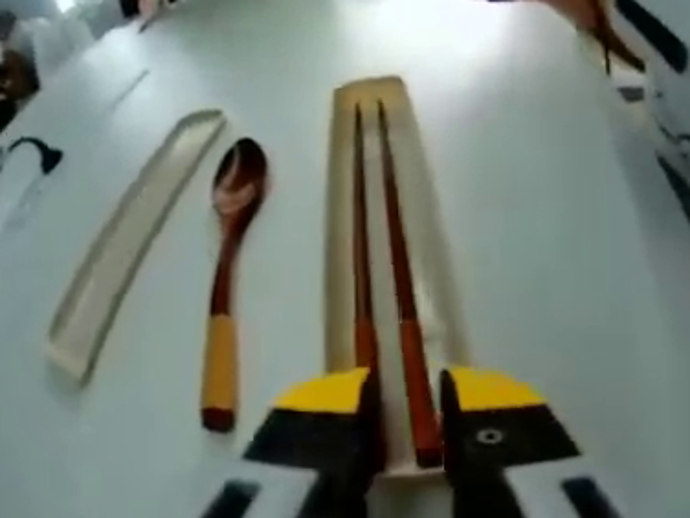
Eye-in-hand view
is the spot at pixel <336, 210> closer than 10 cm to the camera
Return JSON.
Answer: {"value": false}
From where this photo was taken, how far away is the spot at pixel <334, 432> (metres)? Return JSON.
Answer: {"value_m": 0.084}
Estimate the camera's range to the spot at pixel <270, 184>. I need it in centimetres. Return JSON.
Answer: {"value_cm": 24.2}
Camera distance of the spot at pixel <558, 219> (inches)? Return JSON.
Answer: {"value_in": 6.9}
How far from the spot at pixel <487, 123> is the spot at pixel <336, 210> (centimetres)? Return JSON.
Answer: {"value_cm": 11.8}
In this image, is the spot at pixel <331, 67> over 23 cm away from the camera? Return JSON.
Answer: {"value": true}
